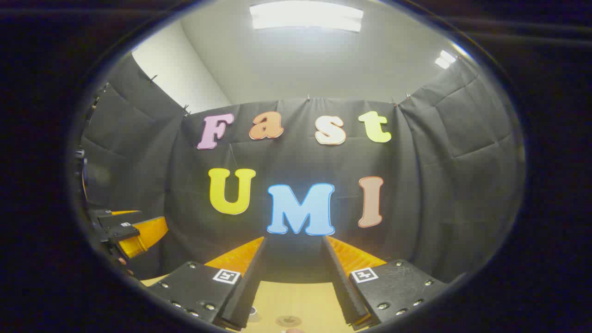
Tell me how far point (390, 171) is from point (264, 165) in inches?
27.07

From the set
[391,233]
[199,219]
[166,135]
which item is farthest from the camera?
[166,135]

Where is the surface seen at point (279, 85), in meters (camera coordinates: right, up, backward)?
(-0.213, 1.872, -2.166)

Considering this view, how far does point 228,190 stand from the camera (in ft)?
2.604

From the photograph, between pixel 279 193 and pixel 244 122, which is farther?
pixel 244 122

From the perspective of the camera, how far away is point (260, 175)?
791 millimetres

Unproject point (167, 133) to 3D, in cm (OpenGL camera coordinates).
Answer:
(-107.2, 46.5, -92.5)

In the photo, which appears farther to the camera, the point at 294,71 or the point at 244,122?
the point at 294,71

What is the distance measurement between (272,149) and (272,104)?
0.497 metres

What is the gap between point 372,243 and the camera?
2.093 ft

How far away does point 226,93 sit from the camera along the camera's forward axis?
7.867 feet

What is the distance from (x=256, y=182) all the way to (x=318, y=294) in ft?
2.405

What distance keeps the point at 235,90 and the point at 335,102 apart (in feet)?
7.894

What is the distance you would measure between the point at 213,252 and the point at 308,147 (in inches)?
34.46

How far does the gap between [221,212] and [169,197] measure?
495 mm

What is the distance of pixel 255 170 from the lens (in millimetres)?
803

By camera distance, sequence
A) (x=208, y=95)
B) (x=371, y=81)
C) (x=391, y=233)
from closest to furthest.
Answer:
(x=391, y=233) < (x=371, y=81) < (x=208, y=95)

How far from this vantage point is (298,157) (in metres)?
0.777

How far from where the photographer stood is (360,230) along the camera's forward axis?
2.127 ft

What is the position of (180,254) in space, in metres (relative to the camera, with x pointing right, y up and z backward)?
(-0.763, -0.576, -0.708)

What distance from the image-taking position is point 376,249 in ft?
2.067

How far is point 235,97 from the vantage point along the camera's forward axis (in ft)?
8.252

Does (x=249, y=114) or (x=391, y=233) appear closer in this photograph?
(x=391, y=233)
